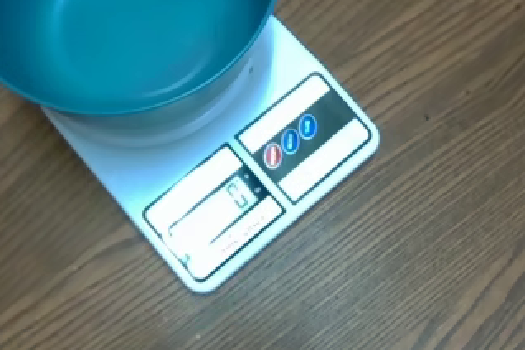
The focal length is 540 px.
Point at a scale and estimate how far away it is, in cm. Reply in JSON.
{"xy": [217, 167], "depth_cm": 32.8}
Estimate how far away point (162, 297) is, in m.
0.332
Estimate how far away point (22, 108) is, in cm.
36.3
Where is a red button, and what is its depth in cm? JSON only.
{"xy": [271, 154], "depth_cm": 33.1}
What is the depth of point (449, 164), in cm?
34.8
